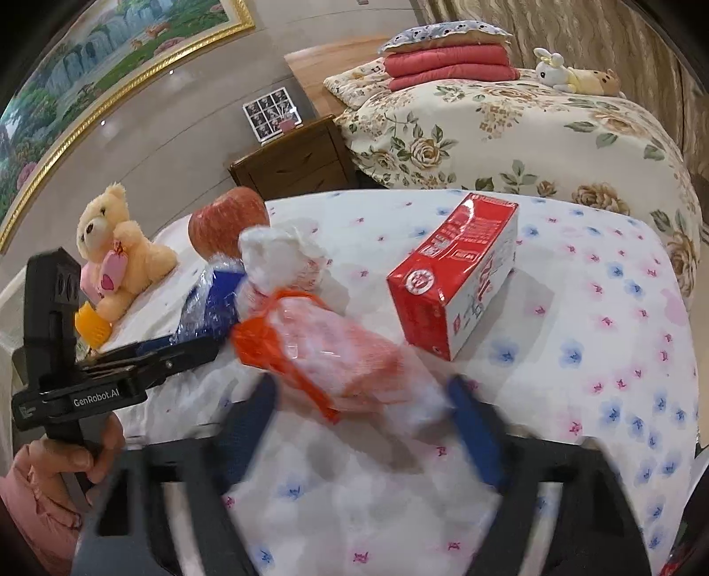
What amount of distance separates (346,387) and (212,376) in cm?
13.4

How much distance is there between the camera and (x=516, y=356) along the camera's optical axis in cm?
11.8

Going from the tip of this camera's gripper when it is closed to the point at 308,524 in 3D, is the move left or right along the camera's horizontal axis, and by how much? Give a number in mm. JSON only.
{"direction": "left", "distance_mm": 25}

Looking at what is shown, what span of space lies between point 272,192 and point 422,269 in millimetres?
1184

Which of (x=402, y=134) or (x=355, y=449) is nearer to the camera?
(x=355, y=449)

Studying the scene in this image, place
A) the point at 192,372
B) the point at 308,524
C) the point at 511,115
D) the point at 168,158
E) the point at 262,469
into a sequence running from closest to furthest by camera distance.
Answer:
the point at 308,524 < the point at 262,469 < the point at 192,372 < the point at 511,115 < the point at 168,158

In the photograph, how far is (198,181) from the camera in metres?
1.194

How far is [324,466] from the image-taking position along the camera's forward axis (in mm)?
114

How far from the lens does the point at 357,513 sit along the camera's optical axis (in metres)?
0.094

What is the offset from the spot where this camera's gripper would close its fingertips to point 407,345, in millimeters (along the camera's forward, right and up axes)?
(17, 24, 14)

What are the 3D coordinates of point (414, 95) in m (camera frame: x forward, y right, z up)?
(0.773, 0.202, 0.767)

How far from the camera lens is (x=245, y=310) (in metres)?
0.165

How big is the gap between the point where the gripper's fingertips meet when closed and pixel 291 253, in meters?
0.083

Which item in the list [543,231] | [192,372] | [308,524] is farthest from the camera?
[192,372]

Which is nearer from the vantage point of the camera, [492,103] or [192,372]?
[192,372]

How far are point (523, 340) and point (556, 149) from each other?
2.123 feet

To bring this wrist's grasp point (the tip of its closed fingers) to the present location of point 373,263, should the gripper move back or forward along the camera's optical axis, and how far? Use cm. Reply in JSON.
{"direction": "forward", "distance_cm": 7.2}

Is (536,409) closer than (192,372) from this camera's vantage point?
Yes

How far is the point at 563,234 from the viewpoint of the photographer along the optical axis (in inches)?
6.14

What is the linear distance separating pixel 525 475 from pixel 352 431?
88mm

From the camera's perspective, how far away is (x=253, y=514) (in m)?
0.102

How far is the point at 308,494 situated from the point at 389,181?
3.755 feet

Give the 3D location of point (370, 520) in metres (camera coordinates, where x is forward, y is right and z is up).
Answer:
(0.090, 0.004, -0.093)

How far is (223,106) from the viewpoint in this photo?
1.035 meters

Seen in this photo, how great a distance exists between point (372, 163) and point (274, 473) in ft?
3.962

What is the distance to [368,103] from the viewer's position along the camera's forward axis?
1024mm

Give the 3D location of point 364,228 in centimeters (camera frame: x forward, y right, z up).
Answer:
(23.7, 0.4, 6.7)
